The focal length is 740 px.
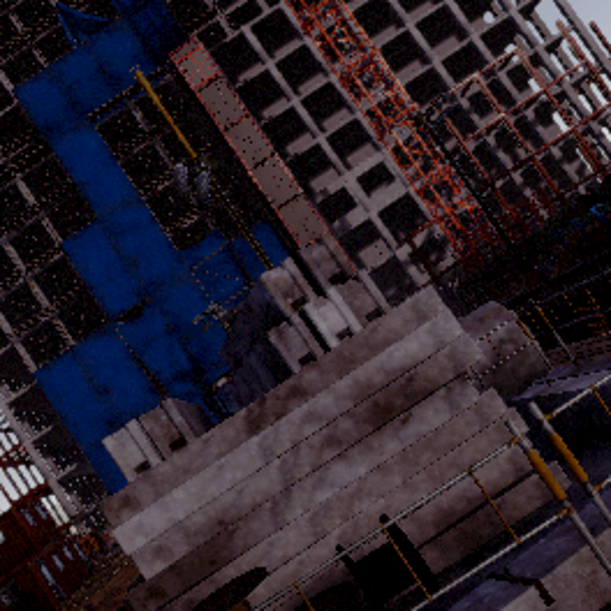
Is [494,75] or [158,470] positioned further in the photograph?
[494,75]

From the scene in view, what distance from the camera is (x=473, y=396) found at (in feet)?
24.2

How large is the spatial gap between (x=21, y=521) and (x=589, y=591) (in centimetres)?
3257

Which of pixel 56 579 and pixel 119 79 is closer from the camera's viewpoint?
pixel 56 579

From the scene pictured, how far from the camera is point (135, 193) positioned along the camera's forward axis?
210 feet

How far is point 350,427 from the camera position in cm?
735

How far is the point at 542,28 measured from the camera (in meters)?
76.8

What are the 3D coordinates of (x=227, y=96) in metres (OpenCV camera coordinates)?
(-6.95, -17.13, 65.17)

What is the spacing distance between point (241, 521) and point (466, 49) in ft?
237

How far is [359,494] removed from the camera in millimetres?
7332

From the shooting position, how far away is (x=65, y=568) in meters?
34.0

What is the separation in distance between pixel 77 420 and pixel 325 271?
185ft

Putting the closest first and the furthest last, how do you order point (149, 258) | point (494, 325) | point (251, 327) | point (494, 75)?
point (251, 327) → point (494, 325) → point (149, 258) → point (494, 75)

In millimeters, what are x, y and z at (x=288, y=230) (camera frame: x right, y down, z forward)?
(-1816, -5893, 63636)

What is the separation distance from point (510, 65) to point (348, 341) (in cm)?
6937

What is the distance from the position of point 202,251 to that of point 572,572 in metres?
60.0

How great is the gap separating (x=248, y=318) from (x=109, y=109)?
62627 mm

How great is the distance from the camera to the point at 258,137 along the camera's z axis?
6479 cm

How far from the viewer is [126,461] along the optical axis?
7.03 m

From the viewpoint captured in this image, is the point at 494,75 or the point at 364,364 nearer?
the point at 364,364

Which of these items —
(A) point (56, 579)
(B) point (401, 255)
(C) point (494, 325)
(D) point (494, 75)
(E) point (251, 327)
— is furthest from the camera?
(D) point (494, 75)

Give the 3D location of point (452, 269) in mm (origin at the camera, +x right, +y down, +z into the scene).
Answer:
(12180, -2602, 67685)

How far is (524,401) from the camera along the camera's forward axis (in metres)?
10.3
